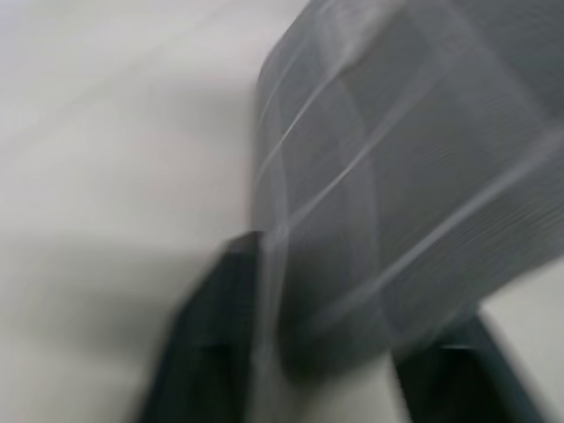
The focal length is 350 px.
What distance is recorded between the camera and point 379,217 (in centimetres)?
7.6

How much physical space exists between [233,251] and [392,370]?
0.041 meters

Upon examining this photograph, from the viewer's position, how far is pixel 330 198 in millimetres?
92

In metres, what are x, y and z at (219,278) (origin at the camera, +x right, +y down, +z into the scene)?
(-0.013, 0.013, 0.071)

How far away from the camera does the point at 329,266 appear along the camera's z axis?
0.082 metres

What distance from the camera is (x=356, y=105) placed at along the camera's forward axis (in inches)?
3.77

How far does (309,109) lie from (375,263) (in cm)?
6.4

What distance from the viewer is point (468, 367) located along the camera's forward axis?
62 millimetres

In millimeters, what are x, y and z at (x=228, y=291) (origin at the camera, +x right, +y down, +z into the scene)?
(-10, 15, 68)

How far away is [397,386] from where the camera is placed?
0.228 ft

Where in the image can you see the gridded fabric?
(397,176)

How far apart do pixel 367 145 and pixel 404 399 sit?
58mm

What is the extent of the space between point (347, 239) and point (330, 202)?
0.014 meters

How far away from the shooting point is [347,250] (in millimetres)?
80

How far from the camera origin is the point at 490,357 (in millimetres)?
61
